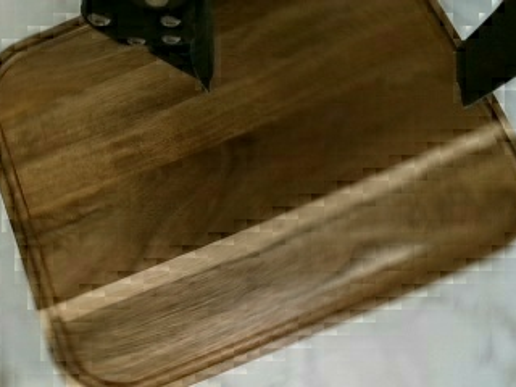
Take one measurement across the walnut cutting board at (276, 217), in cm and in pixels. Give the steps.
Real span ≈ 25.0 cm
Edges: (217, 38), (314, 329)
Apparent span = sqrt((314 - 217)^2 + (329 - 38)^2) = 307 px
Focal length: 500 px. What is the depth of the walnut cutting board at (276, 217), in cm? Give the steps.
Distance from the camera = focal length * real span / apparent span = 500 * 25.0 / 307 = 40.7 cm
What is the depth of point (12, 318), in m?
0.387
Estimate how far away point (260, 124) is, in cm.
40.7
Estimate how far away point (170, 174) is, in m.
0.398
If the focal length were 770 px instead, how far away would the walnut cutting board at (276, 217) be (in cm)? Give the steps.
Distance from the camera = focal length * real span / apparent span = 770 * 25.0 / 307 = 62.7 cm
